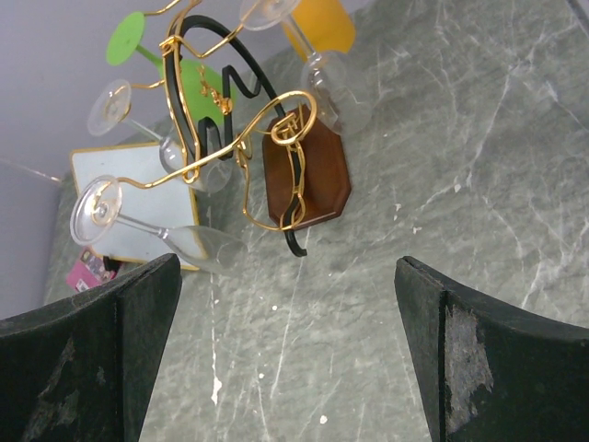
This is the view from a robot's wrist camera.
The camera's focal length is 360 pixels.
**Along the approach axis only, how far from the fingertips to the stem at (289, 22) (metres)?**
Moving straight along its axis, the tool tip reaches the level of the stem at (289, 22) after 0.257 m.

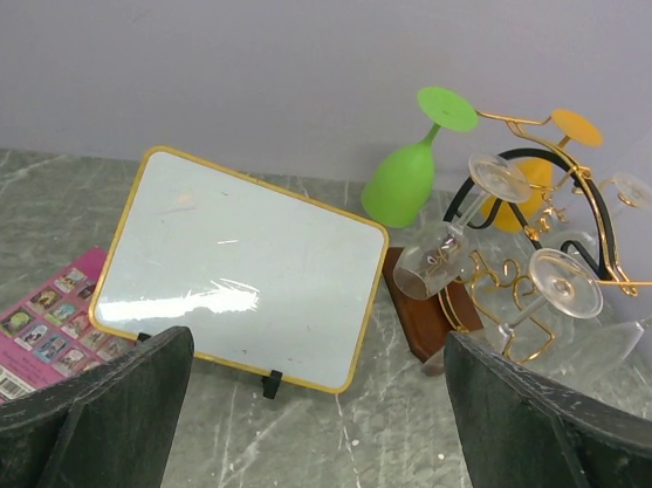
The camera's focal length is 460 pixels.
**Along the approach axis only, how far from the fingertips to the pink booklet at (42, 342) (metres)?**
Moving straight along its axis, the tool tip reaches the level of the pink booklet at (42, 342) after 0.172 m.

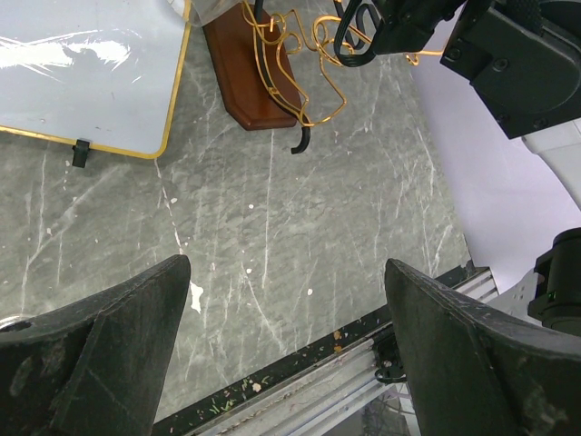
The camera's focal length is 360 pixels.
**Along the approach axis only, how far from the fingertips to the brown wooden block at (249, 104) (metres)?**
Moving straight along its axis, the tool tip reaches the level of the brown wooden block at (249, 104) after 0.400 m.

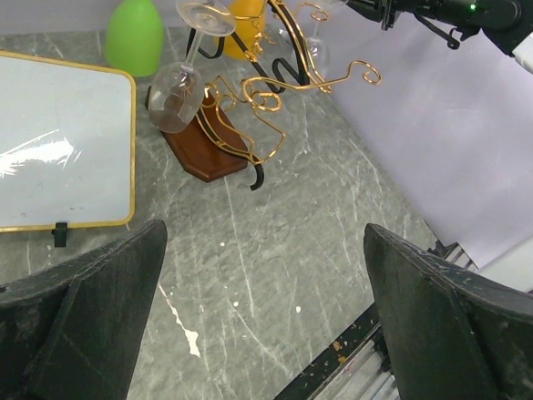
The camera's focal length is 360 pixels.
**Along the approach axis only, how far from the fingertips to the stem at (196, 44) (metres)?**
Moving straight along its axis, the tool tip reaches the level of the stem at (196, 44) after 0.319 m.

